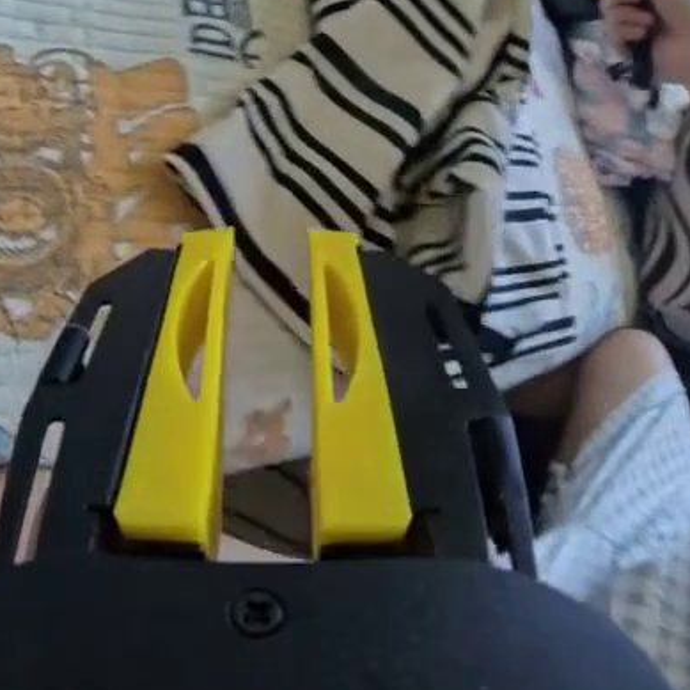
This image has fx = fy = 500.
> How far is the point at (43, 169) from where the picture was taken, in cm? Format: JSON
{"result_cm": 19.4}
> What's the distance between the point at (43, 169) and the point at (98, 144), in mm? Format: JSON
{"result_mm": 33}
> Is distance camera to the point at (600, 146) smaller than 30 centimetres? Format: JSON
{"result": false}
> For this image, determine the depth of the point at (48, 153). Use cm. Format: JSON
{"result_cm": 19.6}
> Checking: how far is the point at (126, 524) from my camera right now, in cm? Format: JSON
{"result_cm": 6.5}
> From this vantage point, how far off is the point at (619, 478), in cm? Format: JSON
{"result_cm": 45.0}
